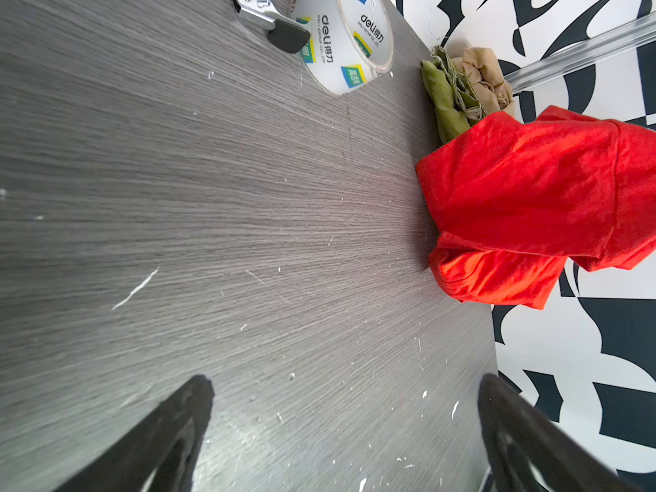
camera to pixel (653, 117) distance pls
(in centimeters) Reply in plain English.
In camera coordinates, pixel (653, 117) has a depth of 51.3 cm.
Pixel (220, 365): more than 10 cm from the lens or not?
Yes
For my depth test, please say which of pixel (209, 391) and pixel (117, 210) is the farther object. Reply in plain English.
Out of pixel (209, 391) and pixel (117, 210), the one further from the camera is pixel (117, 210).
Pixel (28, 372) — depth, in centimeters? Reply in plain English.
The z-distance from the camera to pixel (28, 372) is 10.9 cm.
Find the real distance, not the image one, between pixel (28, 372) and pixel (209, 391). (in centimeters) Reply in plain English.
The straight-line distance between pixel (28, 372) and pixel (209, 391) is 7.1 cm.
